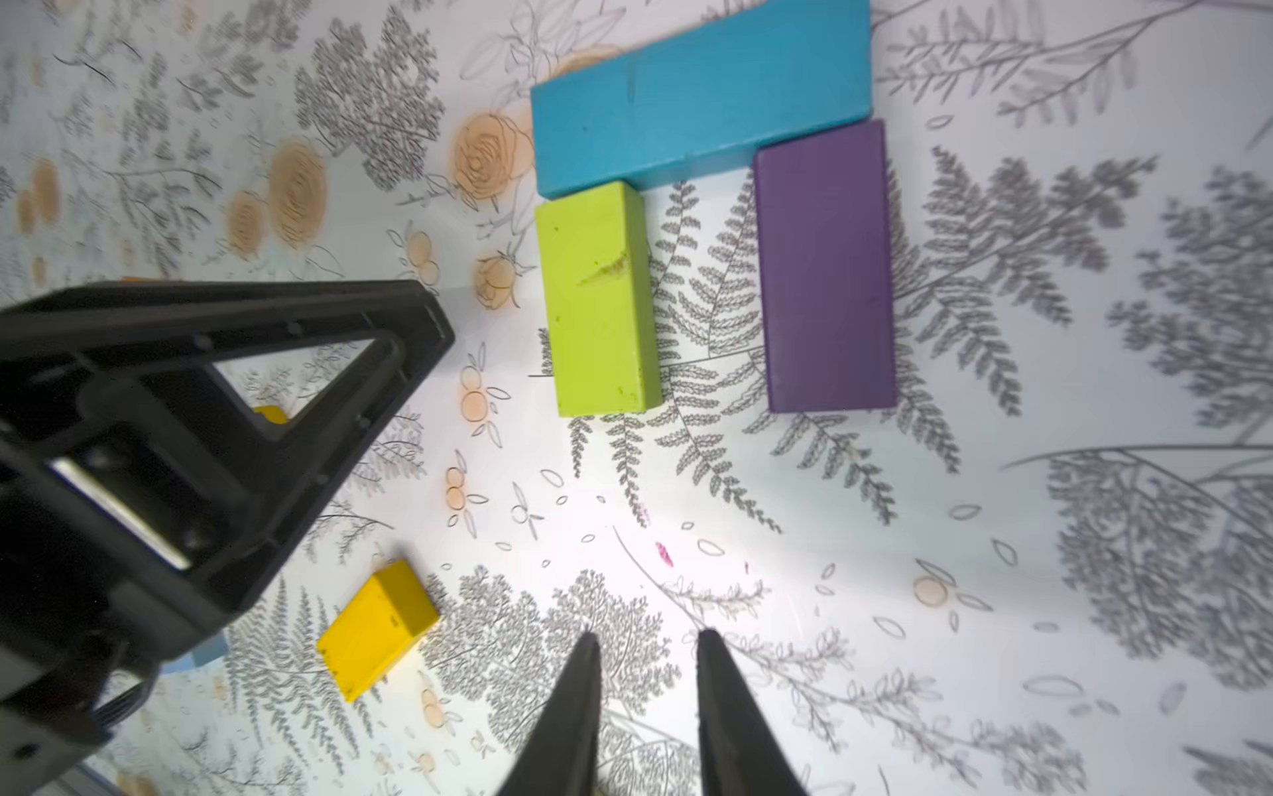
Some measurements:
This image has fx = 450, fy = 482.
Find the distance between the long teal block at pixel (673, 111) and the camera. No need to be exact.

11 centimetres from the camera.

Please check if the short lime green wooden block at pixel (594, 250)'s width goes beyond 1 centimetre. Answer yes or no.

Yes.

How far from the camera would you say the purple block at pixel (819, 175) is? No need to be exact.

Approximately 10 centimetres.

